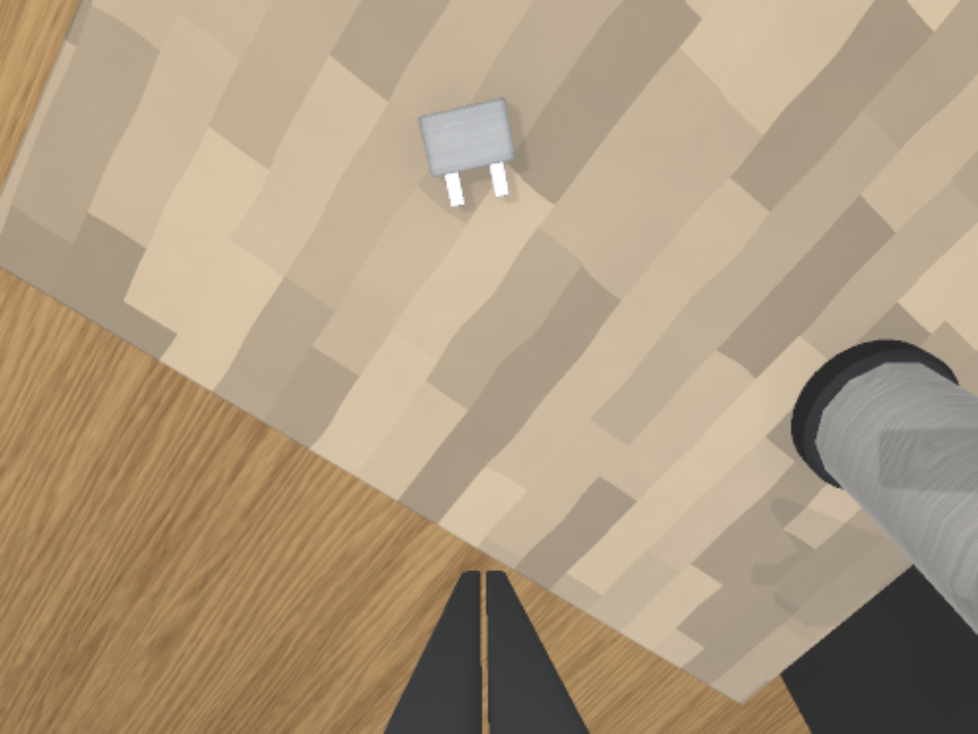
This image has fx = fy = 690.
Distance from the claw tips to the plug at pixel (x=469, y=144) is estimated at 25.3 centimetres.
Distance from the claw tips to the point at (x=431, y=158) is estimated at 25.2 centimetres.
